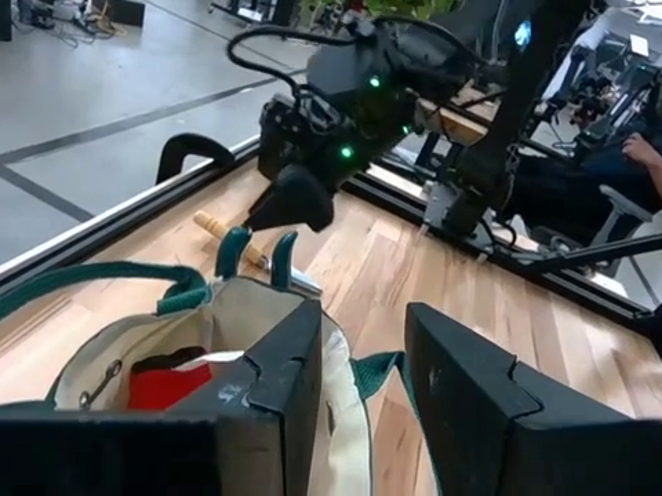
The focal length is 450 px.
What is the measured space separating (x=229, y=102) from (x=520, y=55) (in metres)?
3.380

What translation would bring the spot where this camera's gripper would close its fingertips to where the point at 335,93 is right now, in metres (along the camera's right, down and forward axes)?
(-0.004, -0.154, 0.277)

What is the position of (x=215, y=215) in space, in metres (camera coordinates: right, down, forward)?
(-0.151, -0.042, 0.586)

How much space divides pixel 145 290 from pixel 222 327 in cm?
18.3

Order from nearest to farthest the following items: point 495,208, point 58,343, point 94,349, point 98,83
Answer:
point 94,349
point 58,343
point 495,208
point 98,83

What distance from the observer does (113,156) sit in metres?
2.390

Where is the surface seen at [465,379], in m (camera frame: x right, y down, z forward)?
(0.021, 0.021, 0.071)

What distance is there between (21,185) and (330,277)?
1930 mm

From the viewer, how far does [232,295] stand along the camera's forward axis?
280 mm

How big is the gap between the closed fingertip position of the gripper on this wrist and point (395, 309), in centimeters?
46.0

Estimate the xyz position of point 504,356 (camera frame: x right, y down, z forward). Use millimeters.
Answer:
(29, 18, 76)

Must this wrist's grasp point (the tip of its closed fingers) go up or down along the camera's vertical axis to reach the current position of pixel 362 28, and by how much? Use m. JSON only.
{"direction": "up", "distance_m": 0.209}

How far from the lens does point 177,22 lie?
5.097 m

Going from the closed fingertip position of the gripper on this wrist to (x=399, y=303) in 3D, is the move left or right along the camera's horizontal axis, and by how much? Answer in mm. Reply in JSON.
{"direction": "right", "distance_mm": 78}

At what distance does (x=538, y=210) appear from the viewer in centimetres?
206.7

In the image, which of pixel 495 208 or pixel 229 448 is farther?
pixel 495 208

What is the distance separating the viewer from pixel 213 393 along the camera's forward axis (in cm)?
6.3

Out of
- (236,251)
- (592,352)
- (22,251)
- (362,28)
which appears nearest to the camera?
(236,251)

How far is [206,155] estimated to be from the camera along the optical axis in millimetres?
658

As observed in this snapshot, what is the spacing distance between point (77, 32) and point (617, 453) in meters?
4.600

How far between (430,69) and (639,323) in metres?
0.620

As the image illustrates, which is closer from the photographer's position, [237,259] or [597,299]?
[237,259]

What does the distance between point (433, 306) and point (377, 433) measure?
9.43 inches

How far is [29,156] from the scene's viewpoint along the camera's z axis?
2098 mm

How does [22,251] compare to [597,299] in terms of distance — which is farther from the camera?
[22,251]

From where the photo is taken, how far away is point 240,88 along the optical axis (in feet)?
13.290

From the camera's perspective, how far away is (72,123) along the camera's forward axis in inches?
98.32
